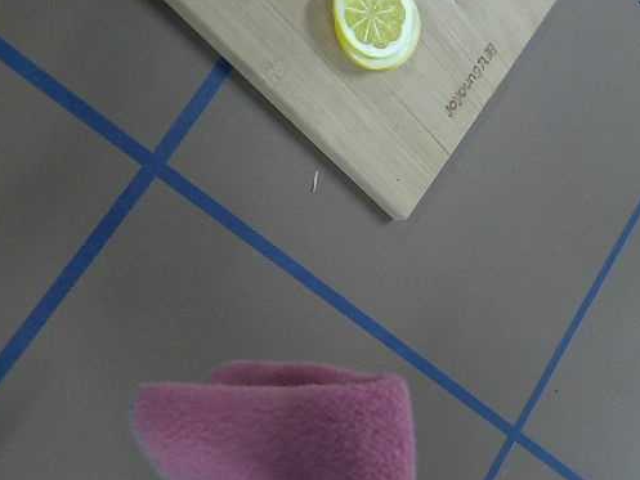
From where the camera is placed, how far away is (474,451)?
1.691ft

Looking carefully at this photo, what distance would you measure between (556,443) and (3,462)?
467 mm

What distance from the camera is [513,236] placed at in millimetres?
515

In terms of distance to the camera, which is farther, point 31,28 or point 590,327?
point 590,327

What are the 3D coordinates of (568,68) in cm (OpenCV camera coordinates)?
(21.9, -15.1, 52.7)

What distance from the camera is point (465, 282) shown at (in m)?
0.495

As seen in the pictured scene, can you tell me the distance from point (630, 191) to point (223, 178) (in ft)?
1.338

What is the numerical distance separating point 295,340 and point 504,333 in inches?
7.91

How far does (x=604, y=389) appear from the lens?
0.586 m

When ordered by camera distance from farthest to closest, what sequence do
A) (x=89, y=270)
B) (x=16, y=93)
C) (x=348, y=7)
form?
(x=348, y=7)
(x=89, y=270)
(x=16, y=93)

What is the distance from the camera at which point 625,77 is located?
1.841 feet

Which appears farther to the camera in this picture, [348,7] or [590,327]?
[590,327]

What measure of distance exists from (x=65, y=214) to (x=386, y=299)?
235 mm

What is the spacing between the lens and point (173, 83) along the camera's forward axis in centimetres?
37.9

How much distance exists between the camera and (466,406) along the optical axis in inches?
19.95

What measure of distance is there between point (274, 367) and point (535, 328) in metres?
0.400

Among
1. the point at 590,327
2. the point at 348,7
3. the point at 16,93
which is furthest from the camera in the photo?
the point at 590,327

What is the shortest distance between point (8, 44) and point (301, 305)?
24.0 centimetres

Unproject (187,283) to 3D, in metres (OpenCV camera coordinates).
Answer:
(-0.086, 0.029, 0.392)

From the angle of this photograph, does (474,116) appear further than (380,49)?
Yes

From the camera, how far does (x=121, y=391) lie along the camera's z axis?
0.378 m

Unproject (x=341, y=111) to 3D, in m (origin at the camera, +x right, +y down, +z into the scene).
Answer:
(0.015, -0.089, 0.416)

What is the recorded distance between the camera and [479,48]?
465 millimetres
